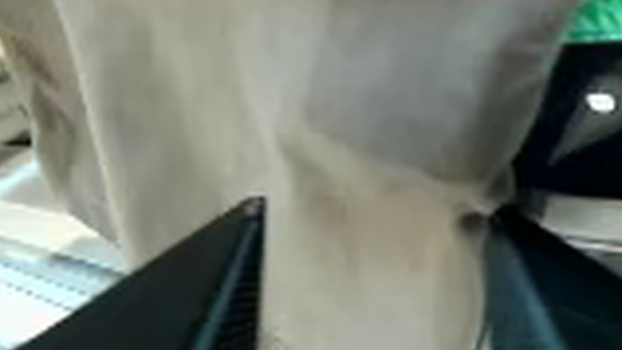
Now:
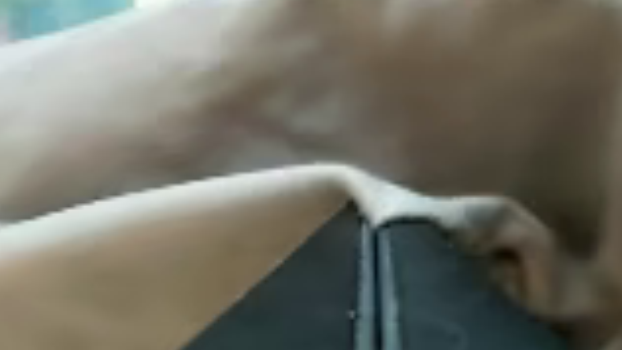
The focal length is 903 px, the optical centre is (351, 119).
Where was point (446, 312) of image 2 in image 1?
on the gripper
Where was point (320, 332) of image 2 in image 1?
on the gripper
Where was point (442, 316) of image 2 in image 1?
on the gripper
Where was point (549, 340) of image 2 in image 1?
on the gripper
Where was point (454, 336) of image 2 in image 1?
on the gripper
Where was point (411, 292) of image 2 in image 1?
on the gripper
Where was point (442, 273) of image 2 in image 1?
on the gripper
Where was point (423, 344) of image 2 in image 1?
on the gripper
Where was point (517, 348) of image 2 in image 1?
on the gripper
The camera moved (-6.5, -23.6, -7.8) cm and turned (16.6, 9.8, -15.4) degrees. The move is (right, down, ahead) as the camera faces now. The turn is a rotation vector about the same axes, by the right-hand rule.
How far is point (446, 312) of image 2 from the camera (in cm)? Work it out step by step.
Match in image 1: it moves with the camera, so can't triangulate
Depth by eye ~ 11.8 cm
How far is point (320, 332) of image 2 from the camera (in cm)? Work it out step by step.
Match in image 1: it moves with the camera, so can't triangulate
Depth by eye ~ 11.2 cm
